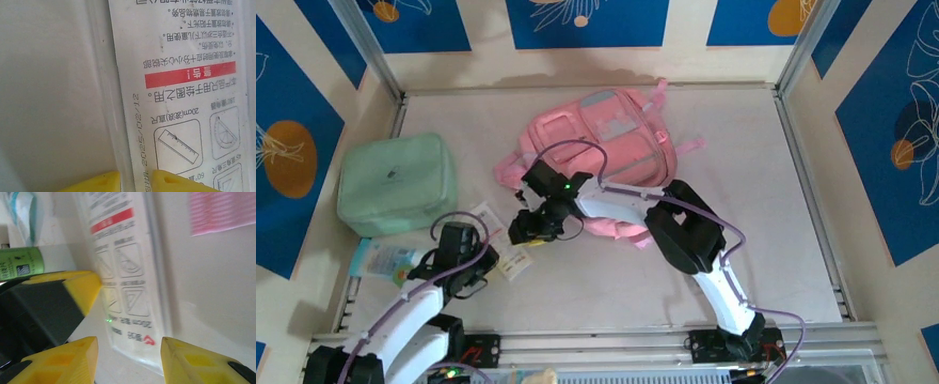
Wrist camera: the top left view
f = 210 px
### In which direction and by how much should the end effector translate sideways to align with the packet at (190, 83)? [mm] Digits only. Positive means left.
-23

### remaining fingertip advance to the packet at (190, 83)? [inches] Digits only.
0.7

